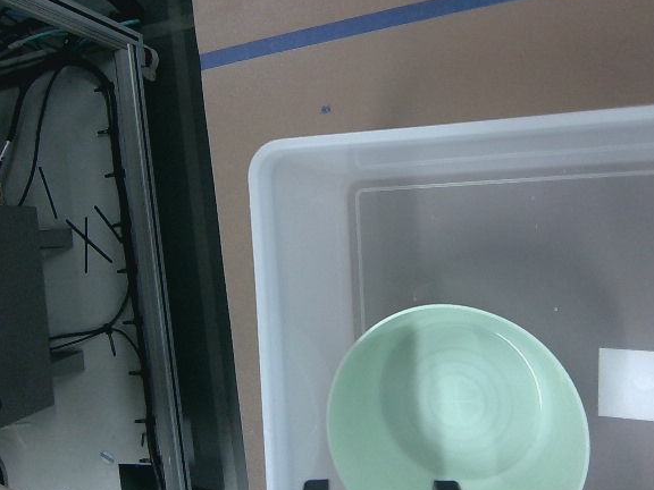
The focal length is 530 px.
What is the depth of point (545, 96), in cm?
27.4
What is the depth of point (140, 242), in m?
1.204
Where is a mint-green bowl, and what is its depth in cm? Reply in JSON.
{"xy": [458, 404], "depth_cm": 29.0}
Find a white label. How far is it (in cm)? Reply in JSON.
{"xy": [652, 386], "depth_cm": 26.2}
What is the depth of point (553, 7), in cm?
27.1
